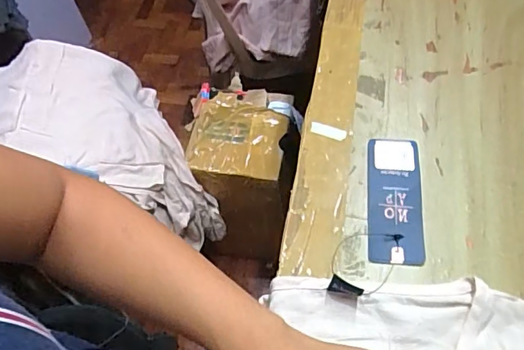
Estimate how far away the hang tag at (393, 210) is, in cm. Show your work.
Edges: (393, 139), (397, 264)
Physical span ~ 10.8 cm
Span in the image = sqrt((397 - 393)**2 + (264 - 139)**2) = 125 px
Focal length ~ 480 px
Distance = focal length * physical span / span in the image = 480 * 10.8 / 125 = 41.5 cm
